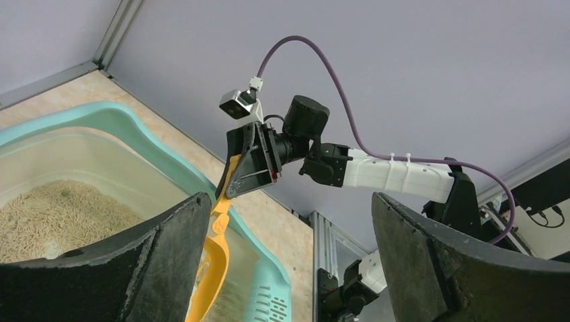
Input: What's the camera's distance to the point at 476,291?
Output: about 64 mm
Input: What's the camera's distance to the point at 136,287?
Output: about 79 mm
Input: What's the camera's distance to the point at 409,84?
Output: about 715 mm
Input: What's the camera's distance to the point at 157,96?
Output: about 786 mm
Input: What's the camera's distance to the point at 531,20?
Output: about 617 mm
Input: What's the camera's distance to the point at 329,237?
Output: about 921 mm
